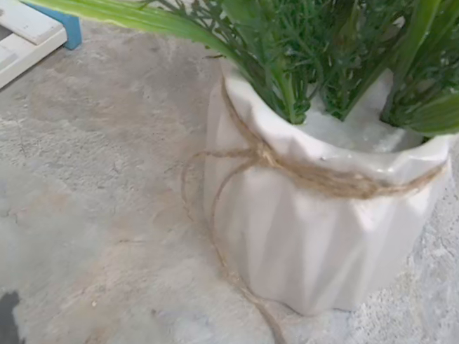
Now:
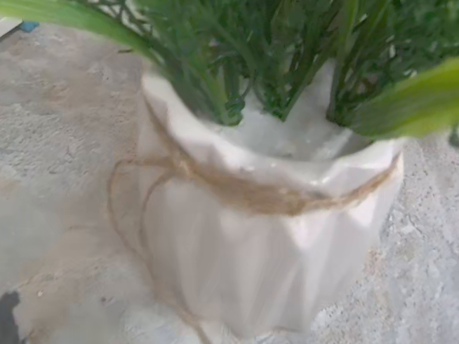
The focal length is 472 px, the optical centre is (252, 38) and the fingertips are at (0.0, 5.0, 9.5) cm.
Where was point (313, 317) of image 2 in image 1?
[353, 335]
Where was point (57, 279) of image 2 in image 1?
[109, 291]
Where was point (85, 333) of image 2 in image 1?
[138, 343]
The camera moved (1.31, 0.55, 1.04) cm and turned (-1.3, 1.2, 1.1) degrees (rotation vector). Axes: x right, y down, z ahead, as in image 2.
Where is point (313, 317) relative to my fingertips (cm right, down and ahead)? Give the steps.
Same point in image 1: (353, 335)
Lens distortion: small
With the camera's turn undone = (353, 335) rotated by (1.3, -1.2, -1.1) degrees = (347, 317)
Parallax in x = 347 - 313 = 34 px
Pixels from centre = 347 - 252 = 95 px
Depth = (focal length * move right - pixels from centre * move ahead) / parallax = (472 * 1.31 - 95 * 1.04) / 34 = (618.32 - 98.8) / 34 = 519.52 / 34 = 15.3 cm
Right of the camera: about 2.0 cm
Down from the camera: about 8.5 cm
From the fingertips = (right, down, depth) - fingertips = (2.0, 8.5, 15.3) - (0.0, 5.0, 9.5) = (2.0, 3.5, 5.8) cm
Between the fingers? no
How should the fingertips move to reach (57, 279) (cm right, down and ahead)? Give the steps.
Same point in image 1: (109, 291)
Lens distortion: small
With the camera's turn undone = (109, 291) rotated by (1.3, -1.2, -1.1) degrees = (105, 282)
Parallax in x = 105 - 57 = 48 px
Pixels from centre = 105 - 252 = -147 px
Depth = (focal length * move right - pixels from centre * move ahead) / parallax = (472 * 1.31 - (-147) * 1.04) / 48 = (618.32 - (-152.88)) / 48 = 771.2 / 48 = 16.1 cm
Right of the camera: about -6.7 cm
Down from the camera: about 7.7 cm
From the fingertips = (right, down, depth) - fingertips = (-6.7, 7.7, 16.1) - (0.0, 5.0, 9.5) = (-6.7, 2.7, 6.6) cm
Between the fingers? no
